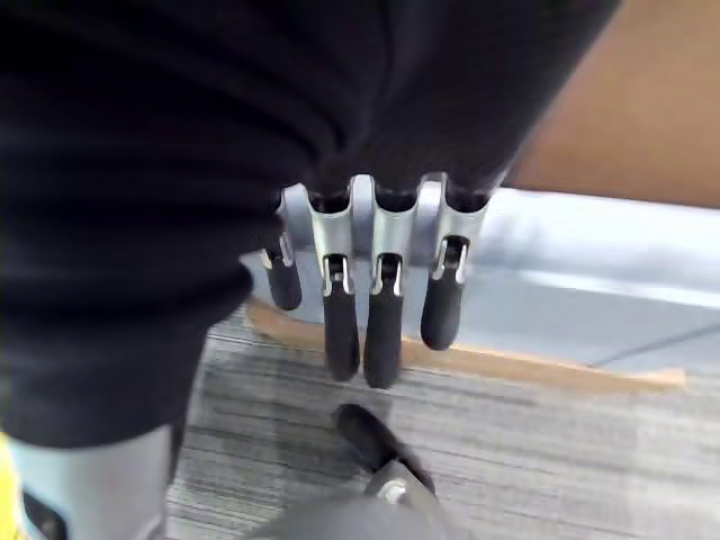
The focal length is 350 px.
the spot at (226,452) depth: 58.4 cm.
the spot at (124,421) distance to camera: 7.2 cm.
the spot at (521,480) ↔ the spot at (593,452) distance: 11.6 cm.
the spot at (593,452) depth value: 53.3 cm.
